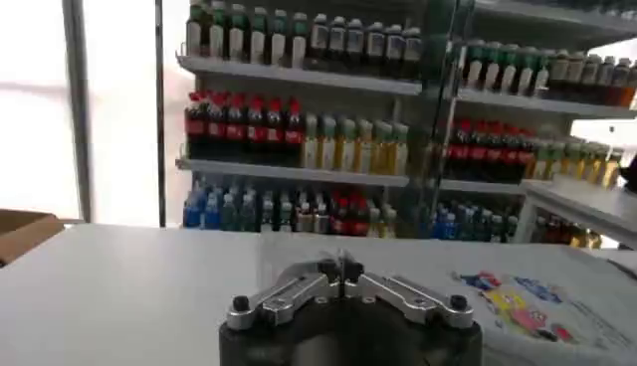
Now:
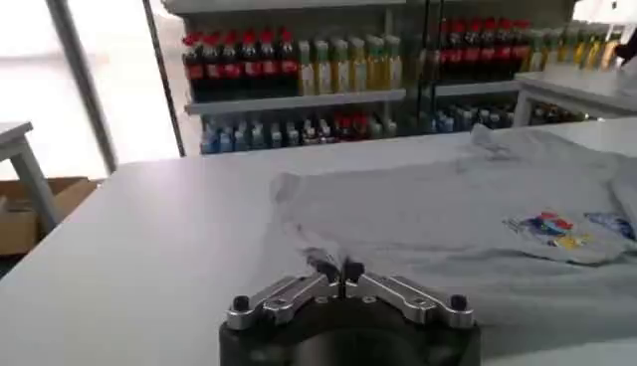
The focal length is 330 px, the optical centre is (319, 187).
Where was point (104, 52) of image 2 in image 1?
[109, 93]
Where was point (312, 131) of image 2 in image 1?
[306, 206]
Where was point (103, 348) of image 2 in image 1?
out of view
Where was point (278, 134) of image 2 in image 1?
[270, 204]
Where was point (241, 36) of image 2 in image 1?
[249, 100]
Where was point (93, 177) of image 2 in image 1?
[62, 216]
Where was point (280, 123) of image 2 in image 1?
[274, 192]
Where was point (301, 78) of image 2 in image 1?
[303, 150]
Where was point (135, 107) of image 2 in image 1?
[127, 151]
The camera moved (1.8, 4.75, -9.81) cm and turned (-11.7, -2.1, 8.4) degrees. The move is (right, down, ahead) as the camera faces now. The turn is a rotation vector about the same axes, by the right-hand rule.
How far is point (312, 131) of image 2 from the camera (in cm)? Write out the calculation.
Same point in image 1: (306, 206)
Lens distortion: small
Corrected for the turn = (306, 206) rotated by (11.7, 2.1, -8.4) degrees = (316, 139)
Disparity in y = 139 - 131 = 8 px, too small to triangulate
Depth: about 138.8 cm
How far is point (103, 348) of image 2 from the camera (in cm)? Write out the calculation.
Same point in image 1: out of view, so can't triangulate
Depth: about 24.7 cm
